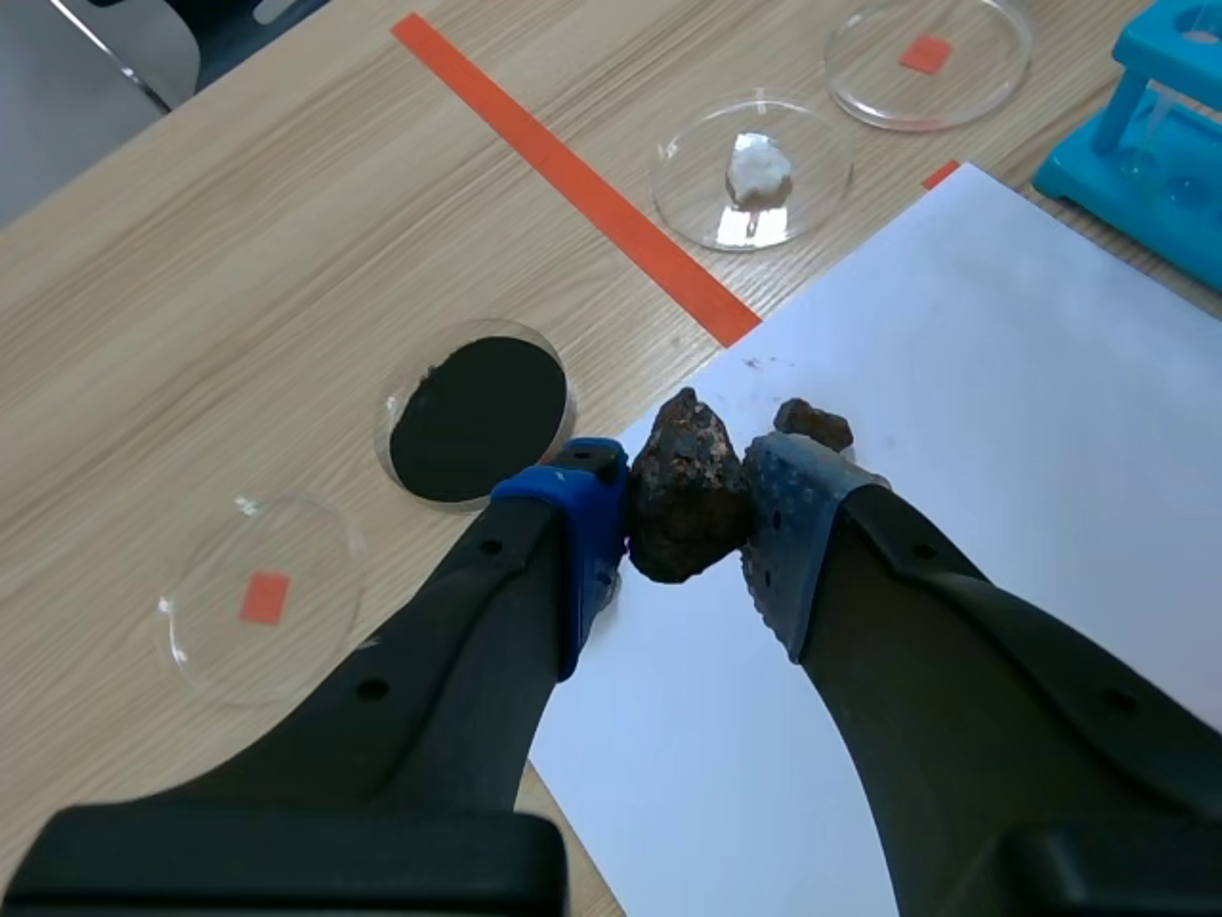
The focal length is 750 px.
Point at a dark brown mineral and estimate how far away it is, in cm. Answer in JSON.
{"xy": [690, 501], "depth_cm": 11.6}
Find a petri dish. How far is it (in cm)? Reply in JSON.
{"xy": [694, 191], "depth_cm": 35.2}
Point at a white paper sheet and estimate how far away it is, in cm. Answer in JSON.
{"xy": [1028, 386], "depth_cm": 28.0}
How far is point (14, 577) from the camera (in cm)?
34.6
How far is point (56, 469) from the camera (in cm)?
36.7
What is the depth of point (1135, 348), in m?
0.277
